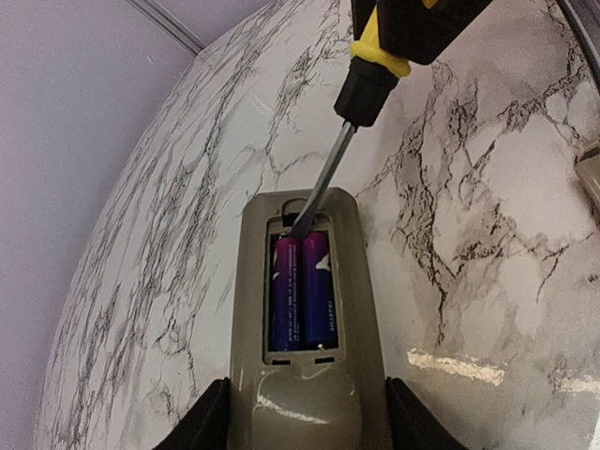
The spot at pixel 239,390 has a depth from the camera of 8.4 centimetres.
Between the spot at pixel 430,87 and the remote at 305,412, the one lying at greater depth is the spot at pixel 430,87.
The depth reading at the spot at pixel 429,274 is 10.8 centimetres.
